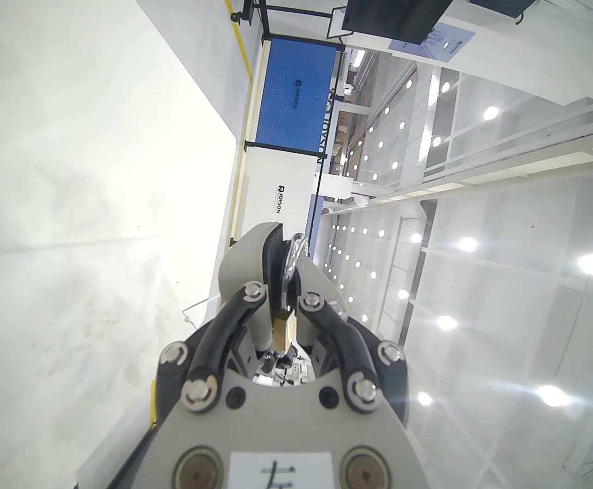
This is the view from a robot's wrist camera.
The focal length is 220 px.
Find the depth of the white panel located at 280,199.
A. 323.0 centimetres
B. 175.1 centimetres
A. 323.0 centimetres
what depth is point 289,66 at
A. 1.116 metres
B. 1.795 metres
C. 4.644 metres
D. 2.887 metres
D. 2.887 metres
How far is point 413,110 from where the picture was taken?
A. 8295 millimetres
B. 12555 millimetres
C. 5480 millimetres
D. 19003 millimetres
A. 8295 millimetres
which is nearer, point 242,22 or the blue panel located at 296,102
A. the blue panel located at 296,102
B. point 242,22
B. point 242,22
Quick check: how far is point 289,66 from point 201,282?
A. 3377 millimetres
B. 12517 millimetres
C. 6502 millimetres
A. 3377 millimetres
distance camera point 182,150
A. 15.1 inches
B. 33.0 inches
A. 15.1 inches
